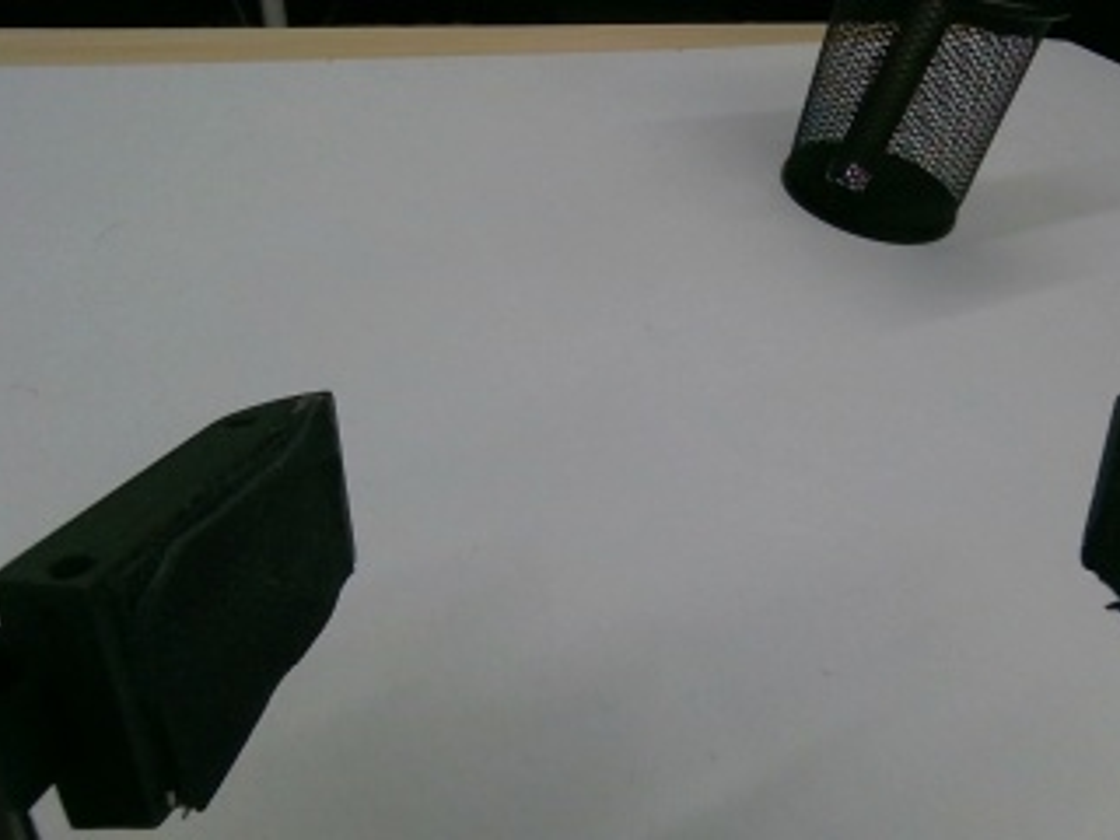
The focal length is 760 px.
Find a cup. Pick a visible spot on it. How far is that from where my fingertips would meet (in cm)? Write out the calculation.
Where the fingertips would meet: pixel (735, 433), depth ≈ 11.2 cm
Cup: pixel (911, 117), depth ≈ 29.5 cm
Forward = object depth - fingertip depth = 29.5 - 11.2 = 18.3 cm
Right of the fingertips ≈ 8.5 cm
Down from the fingertips ≈ -12.0 cm
Straight-line distance = √(forward² + right² + down²) = √(18.3² + 8.5² + (-12.0)²) = 23.5 cm
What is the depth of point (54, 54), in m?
0.356
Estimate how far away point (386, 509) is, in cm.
18.7
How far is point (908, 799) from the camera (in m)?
0.159
